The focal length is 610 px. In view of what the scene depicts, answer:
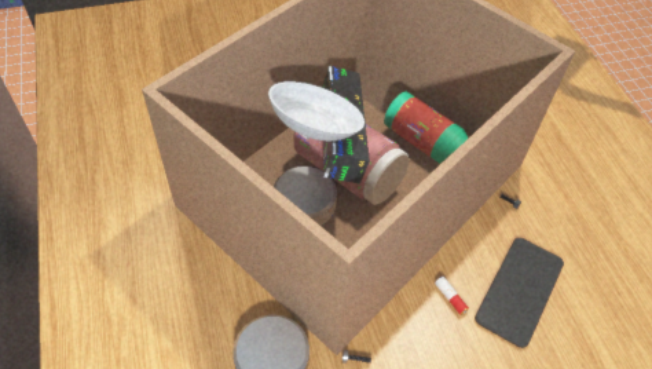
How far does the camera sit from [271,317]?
2.317 feet

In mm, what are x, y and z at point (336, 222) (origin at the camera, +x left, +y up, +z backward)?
(-13, -51, -824)

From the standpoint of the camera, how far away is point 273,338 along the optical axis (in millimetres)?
692

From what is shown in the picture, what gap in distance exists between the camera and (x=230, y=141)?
0.82 metres

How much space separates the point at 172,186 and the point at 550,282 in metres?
0.50

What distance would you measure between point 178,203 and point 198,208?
6.4 cm

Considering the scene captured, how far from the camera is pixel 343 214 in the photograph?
32.75 inches

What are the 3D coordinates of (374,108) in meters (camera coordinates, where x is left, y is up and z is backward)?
(-0.075, 0.119, -0.951)

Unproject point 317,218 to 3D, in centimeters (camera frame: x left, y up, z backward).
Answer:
(1.2, -4.3, -79.4)

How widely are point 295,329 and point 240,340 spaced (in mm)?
62

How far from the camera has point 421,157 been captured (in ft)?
2.94

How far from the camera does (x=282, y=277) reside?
2.265ft

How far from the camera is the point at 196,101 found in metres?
0.72

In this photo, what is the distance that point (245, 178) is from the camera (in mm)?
595

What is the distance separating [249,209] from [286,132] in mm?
295

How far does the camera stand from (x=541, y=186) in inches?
34.49
